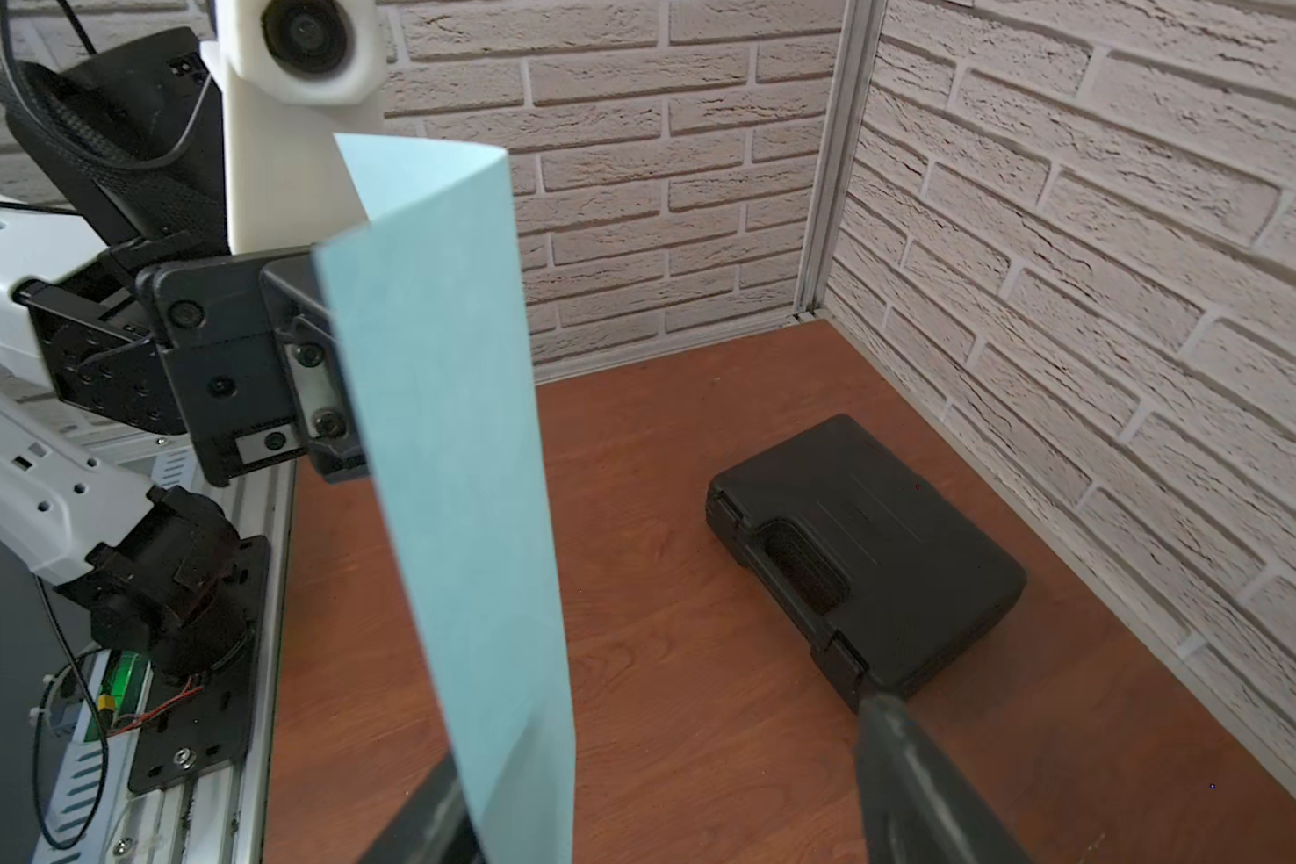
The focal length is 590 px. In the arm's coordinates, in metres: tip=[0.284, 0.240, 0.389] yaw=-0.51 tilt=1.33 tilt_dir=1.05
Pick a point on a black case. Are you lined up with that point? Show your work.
Black case: at (890, 579)
Where the gripper would land if lowered straight down: below the image
Offset right in the image: about 0.171 m
Offset up in the image: about 0.247 m
Image right, in the arm's axes = (cos(yaw), sin(yaw)) = (cos(-0.51), sin(-0.51)) = (0.873, -0.488)
Image up, in the arm's axes = (-sin(yaw), cos(yaw)) = (0.488, 0.873)
Move = offset right * image right + offset up * image up = 0.171 * (0.873, -0.488) + 0.247 * (0.488, 0.873) = (0.270, 0.132) m
Target = tip + move = (0.284, 0.240) + (0.270, 0.132) = (0.554, 0.372) m
Distance to move = sqrt(0.270^2 + 0.132^2) = 0.301 m
Lined up (within 0.02 m)? 0.301 >= 0.02, so no
